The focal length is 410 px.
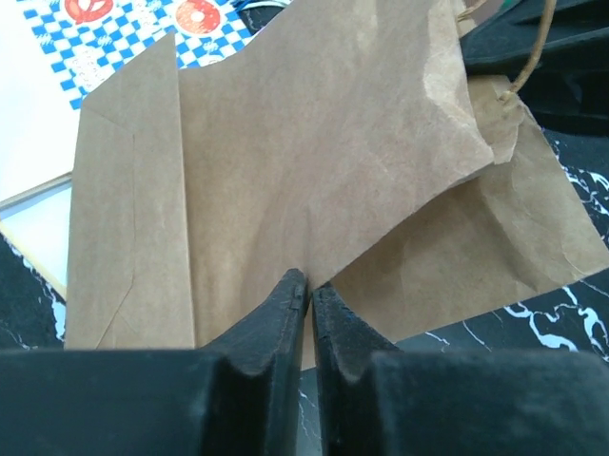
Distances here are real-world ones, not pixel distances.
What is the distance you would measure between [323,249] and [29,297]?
0.296 m

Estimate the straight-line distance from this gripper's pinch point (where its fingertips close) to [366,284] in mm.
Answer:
30

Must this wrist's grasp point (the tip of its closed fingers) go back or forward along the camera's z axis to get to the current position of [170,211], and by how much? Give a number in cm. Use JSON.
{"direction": "forward", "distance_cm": 5.8}

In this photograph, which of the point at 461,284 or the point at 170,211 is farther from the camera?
the point at 170,211

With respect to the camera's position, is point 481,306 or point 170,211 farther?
point 170,211

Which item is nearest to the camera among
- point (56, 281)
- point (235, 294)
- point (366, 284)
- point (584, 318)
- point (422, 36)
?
point (422, 36)

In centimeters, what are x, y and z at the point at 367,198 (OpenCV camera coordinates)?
(2.1, -1.0, 13.4)

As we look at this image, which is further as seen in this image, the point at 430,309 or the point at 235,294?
the point at 235,294

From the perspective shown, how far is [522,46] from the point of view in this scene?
0.178 m

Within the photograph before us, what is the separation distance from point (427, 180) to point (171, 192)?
0.137m

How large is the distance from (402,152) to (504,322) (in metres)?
0.291

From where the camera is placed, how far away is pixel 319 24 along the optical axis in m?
0.180

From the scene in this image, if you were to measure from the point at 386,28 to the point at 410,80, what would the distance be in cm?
3.5

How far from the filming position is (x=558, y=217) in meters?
0.140

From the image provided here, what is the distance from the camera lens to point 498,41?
186mm

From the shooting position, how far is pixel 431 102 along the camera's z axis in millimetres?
127

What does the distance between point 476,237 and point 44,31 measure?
0.431 meters

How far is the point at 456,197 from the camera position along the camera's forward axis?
0.152m

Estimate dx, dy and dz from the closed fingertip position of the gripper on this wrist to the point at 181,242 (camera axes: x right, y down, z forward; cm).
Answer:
(-6.0, -1.2, 4.9)

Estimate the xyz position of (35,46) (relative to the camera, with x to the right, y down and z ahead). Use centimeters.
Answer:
(-24.8, -16.8, 38.1)

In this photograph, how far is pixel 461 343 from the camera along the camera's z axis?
34.7 centimetres

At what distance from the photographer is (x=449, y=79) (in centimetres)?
13.4

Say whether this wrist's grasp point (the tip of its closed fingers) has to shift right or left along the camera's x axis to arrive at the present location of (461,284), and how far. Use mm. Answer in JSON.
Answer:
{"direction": "right", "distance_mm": 56}

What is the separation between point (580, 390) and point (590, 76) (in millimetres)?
217

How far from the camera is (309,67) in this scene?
181 mm

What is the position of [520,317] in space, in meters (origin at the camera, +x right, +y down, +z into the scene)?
(0.194, 0.081, 0.361)

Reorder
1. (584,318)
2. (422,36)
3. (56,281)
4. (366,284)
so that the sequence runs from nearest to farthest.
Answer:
(422,36)
(366,284)
(56,281)
(584,318)
